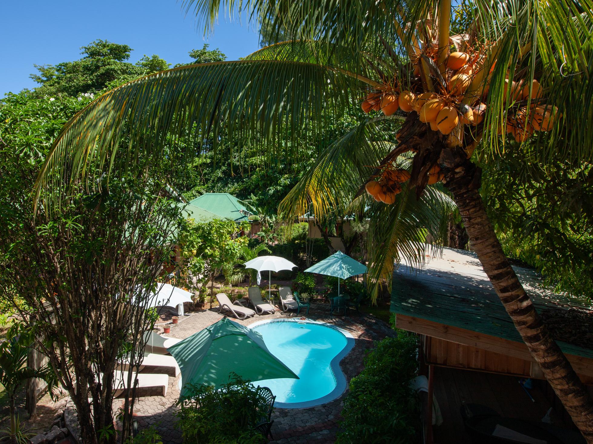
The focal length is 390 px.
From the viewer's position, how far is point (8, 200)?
4014 mm

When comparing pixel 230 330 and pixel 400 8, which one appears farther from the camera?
pixel 230 330

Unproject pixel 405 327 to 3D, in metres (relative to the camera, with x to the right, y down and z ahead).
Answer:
(1.26, 1.23, 4.74)

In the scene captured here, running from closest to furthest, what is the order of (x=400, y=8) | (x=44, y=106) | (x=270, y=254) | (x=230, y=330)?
(x=400, y=8) → (x=44, y=106) → (x=230, y=330) → (x=270, y=254)

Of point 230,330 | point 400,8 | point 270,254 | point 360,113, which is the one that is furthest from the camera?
point 270,254

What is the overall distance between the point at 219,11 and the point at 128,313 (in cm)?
385

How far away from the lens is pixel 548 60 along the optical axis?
2.26m

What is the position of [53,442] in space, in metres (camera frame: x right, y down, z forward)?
(-3.72, 3.38, 5.73)

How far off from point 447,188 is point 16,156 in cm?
431

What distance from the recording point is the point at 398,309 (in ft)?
15.7

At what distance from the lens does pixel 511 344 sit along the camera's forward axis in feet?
14.7

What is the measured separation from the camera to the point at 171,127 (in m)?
2.95

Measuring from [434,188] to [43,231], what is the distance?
5598 millimetres

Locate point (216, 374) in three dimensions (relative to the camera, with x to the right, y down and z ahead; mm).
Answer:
(-1359, 2588, 6600)

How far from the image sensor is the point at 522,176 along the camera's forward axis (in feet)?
15.7

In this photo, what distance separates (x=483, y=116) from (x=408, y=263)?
6.20 metres

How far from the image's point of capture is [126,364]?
29.0ft

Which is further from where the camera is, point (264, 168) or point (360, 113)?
point (360, 113)

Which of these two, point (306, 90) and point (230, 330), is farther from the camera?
point (230, 330)

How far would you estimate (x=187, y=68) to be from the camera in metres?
3.09

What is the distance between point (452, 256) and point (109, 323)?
944 cm

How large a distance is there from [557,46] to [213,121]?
215 cm

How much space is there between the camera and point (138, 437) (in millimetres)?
4886
